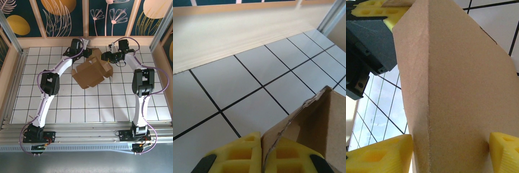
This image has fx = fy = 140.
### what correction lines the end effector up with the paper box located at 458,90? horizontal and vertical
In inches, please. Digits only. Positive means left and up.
-0.2, +1.3

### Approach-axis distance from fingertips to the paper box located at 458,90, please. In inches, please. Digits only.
0.2

